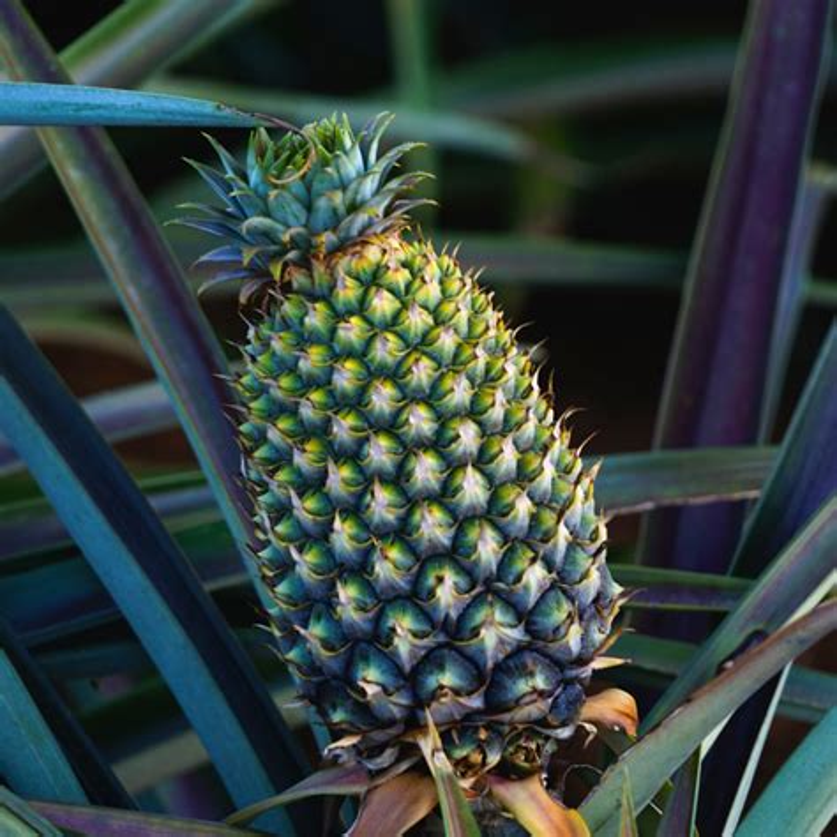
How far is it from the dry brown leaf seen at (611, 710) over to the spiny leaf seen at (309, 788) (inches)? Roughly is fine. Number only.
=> 4
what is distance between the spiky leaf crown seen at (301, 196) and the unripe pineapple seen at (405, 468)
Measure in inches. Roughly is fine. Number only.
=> 4
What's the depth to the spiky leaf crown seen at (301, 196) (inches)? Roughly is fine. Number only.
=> 28
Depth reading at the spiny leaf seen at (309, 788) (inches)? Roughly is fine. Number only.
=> 29
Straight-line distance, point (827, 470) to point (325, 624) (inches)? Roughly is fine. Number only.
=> 10
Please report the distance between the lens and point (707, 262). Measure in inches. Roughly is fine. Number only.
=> 39
